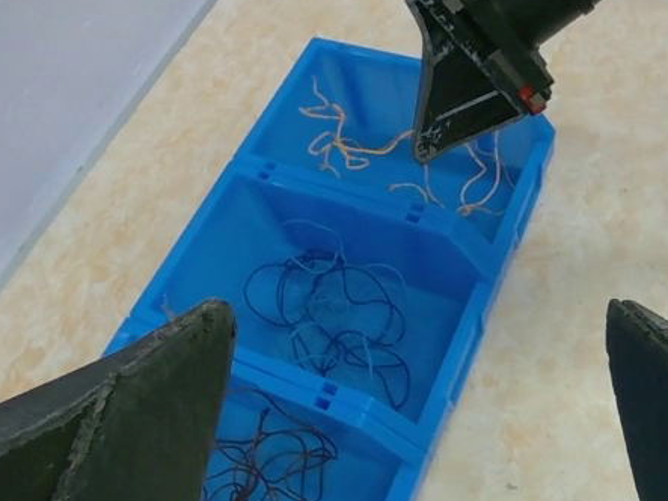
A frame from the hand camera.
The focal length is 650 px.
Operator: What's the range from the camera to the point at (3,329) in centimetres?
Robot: Depth: 68.0 centimeters.
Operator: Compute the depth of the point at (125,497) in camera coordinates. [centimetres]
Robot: 10.1 centimeters or so.
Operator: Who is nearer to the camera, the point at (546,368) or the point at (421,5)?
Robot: The point at (421,5), it seems.
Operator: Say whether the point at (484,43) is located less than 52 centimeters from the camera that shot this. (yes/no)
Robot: Yes.
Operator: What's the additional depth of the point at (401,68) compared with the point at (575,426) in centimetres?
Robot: Just about 8.9 centimeters.
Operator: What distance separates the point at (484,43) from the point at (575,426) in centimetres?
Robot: My estimate is 31.3 centimeters.
